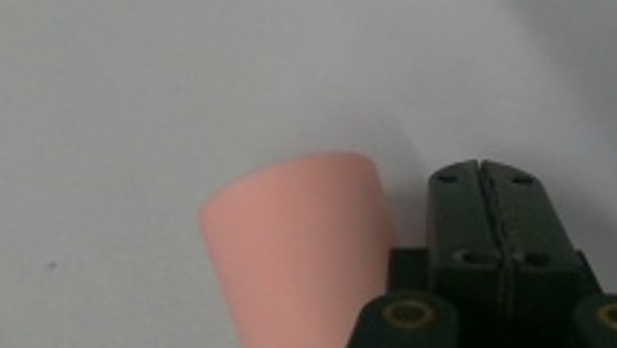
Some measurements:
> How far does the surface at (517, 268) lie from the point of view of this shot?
Approx. 6.9 centimeters
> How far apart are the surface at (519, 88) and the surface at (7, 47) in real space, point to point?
Approx. 11.7 centimeters
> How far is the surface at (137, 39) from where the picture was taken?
Approx. 14.8 centimeters
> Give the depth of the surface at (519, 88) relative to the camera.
Approx. 11.8 centimeters
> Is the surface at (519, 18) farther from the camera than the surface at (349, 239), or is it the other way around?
The surface at (519, 18)
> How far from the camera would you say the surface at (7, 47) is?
Approx. 15.8 centimeters
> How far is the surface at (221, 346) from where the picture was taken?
Approx. 12.5 centimeters
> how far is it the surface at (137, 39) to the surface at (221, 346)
Approx. 7.0 centimeters
